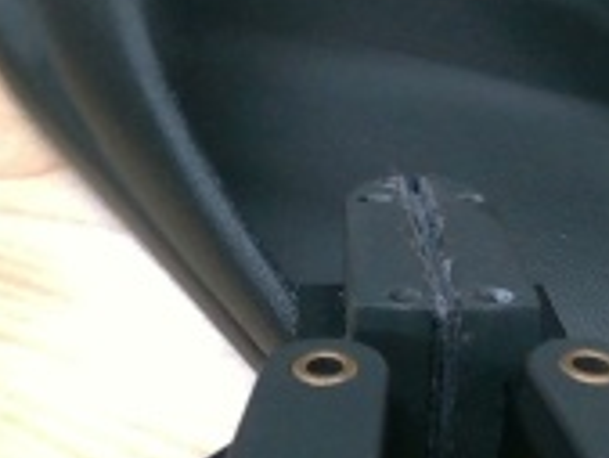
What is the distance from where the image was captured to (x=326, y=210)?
16.7cm

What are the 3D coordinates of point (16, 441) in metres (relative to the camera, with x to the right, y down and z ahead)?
(-0.058, 0.043, 0.164)

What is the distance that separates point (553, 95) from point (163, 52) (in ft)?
0.30

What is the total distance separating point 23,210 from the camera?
0.18 metres

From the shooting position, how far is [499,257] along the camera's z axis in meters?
0.09

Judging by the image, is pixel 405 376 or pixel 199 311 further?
pixel 199 311

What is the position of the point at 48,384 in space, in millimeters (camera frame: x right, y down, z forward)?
(-53, 32, 168)

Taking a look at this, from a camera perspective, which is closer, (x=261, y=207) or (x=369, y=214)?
(x=369, y=214)

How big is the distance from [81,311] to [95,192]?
0.03m

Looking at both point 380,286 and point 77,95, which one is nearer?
point 380,286

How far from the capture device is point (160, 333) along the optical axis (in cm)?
16.6

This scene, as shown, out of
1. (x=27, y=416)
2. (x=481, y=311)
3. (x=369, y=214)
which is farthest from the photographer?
(x=27, y=416)

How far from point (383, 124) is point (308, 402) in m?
0.11

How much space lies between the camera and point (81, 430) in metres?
0.16

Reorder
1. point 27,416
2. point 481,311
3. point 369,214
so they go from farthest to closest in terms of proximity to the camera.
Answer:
point 27,416
point 369,214
point 481,311

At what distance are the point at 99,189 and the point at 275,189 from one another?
0.138ft

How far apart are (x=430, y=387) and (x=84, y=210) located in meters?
0.12

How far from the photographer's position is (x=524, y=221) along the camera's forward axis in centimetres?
15.7

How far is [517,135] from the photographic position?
0.543 feet

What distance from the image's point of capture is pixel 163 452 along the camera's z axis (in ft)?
0.51

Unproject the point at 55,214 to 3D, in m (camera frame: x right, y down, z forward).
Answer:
(-0.057, -0.003, 0.183)

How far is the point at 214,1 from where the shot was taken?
0.618 ft

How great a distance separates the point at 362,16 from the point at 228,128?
0.134ft
